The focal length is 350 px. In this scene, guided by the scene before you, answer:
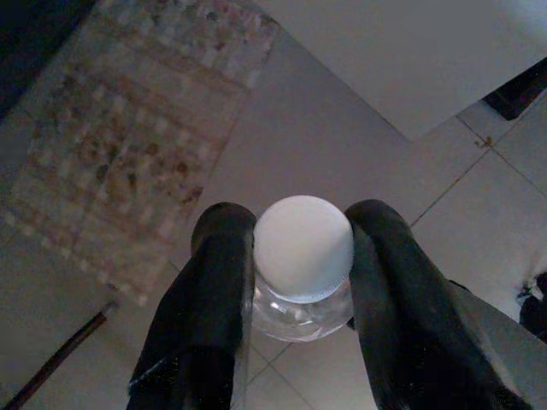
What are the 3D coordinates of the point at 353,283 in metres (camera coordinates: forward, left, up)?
(0.088, -0.020, -0.020)

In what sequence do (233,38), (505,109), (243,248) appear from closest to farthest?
(243,248) → (505,109) → (233,38)

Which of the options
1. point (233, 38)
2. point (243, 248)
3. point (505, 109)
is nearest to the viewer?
point (243, 248)

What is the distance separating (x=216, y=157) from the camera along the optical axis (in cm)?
68.7

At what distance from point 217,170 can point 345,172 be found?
250mm

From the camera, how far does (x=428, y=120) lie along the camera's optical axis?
498 mm

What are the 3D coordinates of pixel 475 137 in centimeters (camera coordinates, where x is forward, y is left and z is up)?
(60.9, -35.5, 11.7)

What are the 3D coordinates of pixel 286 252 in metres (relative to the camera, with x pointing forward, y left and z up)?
(0.084, -0.003, -0.012)

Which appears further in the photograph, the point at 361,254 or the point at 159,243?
the point at 159,243

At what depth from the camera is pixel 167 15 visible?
0.694 metres

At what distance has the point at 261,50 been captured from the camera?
66.9 cm

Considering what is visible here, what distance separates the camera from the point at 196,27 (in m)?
0.686

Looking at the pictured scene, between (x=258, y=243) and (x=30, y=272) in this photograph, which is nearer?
(x=258, y=243)

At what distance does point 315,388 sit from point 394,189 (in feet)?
1.407

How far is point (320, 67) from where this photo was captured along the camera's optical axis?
2.141 feet

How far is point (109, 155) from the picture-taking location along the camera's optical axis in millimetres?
716

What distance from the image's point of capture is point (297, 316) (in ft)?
0.331

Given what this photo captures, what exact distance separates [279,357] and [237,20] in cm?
67.8

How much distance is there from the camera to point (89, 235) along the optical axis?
72.6 cm

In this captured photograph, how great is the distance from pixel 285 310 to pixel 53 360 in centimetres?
72.4

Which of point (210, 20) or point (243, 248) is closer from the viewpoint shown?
point (243, 248)

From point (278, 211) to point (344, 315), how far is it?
0.041m

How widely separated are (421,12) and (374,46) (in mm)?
123
